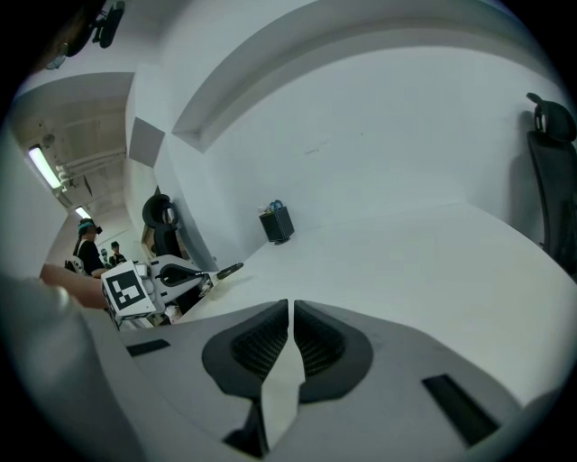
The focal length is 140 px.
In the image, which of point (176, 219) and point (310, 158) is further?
point (176, 219)

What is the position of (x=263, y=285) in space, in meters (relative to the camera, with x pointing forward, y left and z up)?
(0.324, 0.064, -0.135)

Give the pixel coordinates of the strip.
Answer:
[225,269]

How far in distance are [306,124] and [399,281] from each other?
0.56 metres

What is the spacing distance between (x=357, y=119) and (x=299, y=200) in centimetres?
37.6

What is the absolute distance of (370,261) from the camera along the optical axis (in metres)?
0.27

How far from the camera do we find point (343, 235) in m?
0.43

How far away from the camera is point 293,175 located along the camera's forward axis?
53.5 centimetres

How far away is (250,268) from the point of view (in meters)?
0.43

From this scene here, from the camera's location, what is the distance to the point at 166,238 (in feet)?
1.77

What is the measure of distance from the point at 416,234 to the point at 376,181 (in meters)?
0.23

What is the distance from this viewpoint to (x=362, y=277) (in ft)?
0.78

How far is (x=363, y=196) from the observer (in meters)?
0.45

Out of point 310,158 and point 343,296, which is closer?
point 343,296

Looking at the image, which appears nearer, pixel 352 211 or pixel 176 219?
pixel 352 211

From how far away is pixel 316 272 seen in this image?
307 millimetres

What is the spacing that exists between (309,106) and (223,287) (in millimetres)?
695

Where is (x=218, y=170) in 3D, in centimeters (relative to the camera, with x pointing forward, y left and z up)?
(70.7, 41.3, 35.4)
